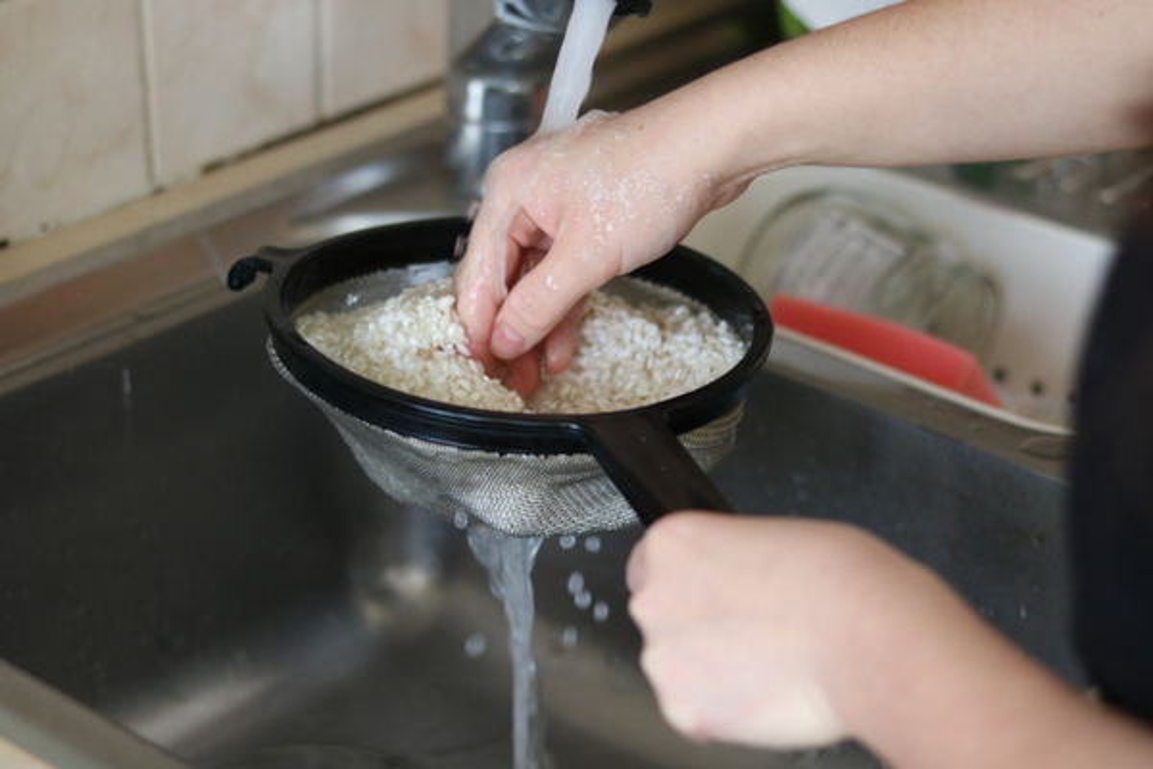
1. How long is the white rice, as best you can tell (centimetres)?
I'd say 17.7cm.
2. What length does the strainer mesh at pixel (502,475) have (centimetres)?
Roughly 17.2cm.
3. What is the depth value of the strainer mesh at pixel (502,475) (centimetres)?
Around 74.8cm.
